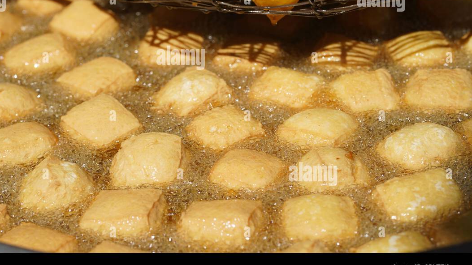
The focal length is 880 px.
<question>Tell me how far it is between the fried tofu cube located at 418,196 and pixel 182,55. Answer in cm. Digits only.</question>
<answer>21.6</answer>
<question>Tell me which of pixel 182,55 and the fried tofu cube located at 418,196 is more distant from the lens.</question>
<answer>pixel 182,55</answer>
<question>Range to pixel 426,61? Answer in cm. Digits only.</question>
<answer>62.4</answer>
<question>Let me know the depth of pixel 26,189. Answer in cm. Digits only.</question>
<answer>53.7</answer>
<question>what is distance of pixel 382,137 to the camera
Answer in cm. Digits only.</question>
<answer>56.2</answer>
